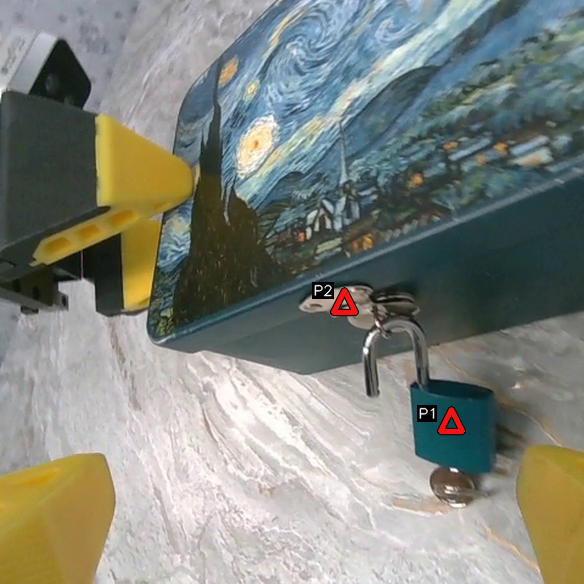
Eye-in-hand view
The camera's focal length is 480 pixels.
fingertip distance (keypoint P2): 5 centimeters.
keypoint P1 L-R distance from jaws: 4 centimeters right.
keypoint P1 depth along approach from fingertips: 4 centimeters.
